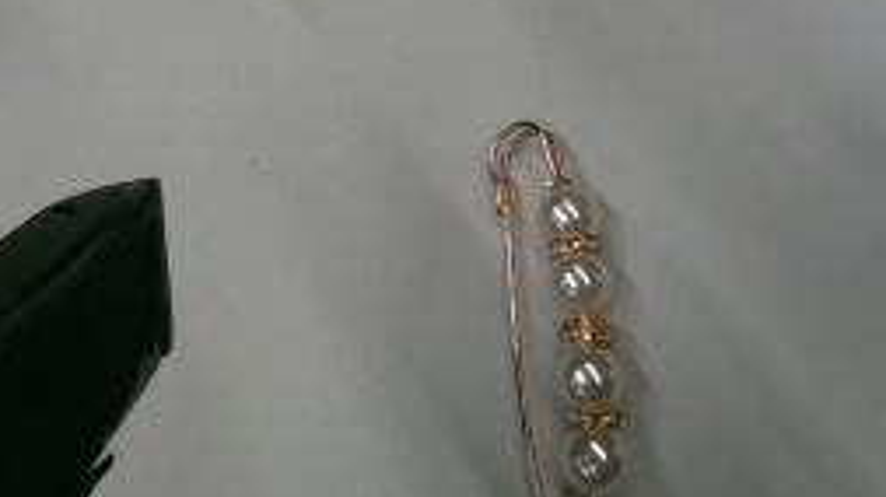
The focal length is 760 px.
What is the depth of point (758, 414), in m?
0.12
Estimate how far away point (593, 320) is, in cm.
13.2
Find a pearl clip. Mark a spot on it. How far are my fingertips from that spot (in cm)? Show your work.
Where the fingertips would meet: at (514, 191), depth ≈ 11.2 cm
Pearl clip: at (593, 383), depth ≈ 12.6 cm
Ahead = object depth - fingertip depth = 12.6 - 11.2 = 1.4 cm
Right of the fingertips ≈ 1.4 cm
Down from the fingertips ≈ 3.3 cm
Straight-line distance = √(ahead² + right² + down²) = √(1.4² + 1.4² + 3.3²) = 3.8 cm
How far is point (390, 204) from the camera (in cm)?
15.4
